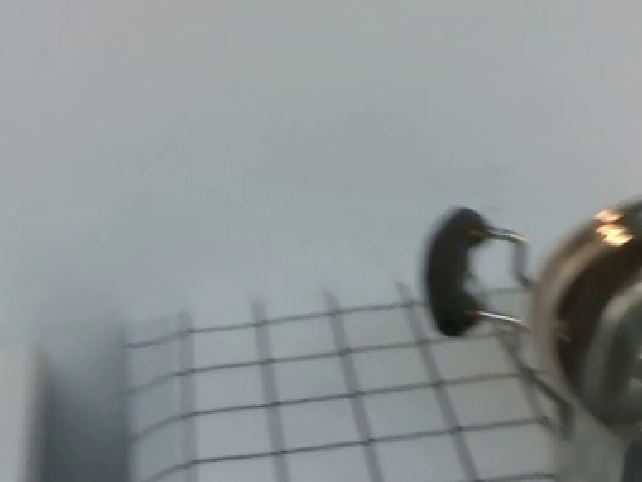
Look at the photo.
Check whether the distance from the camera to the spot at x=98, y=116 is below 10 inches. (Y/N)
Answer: N
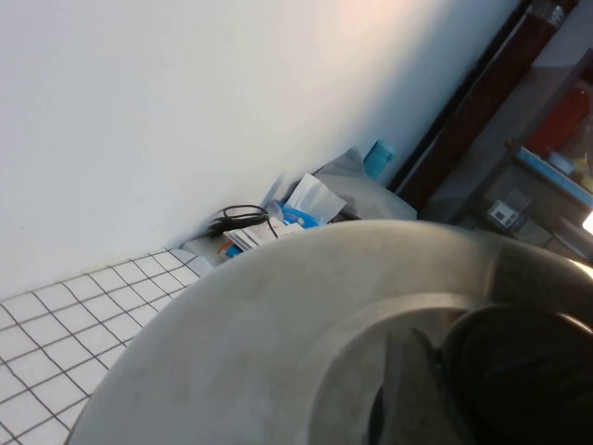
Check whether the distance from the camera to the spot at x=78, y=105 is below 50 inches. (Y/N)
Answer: Y
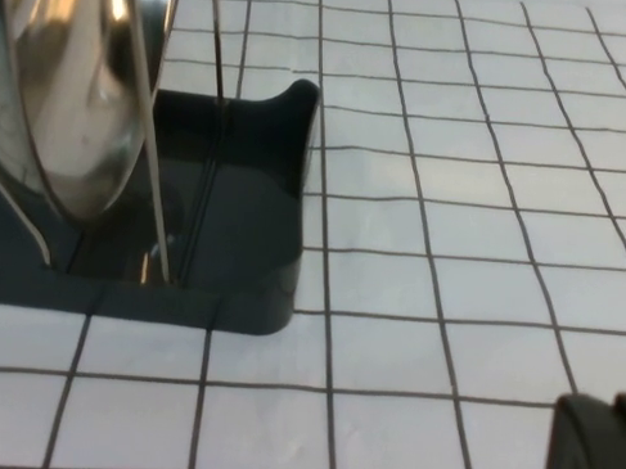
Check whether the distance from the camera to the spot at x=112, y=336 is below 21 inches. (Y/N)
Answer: Y
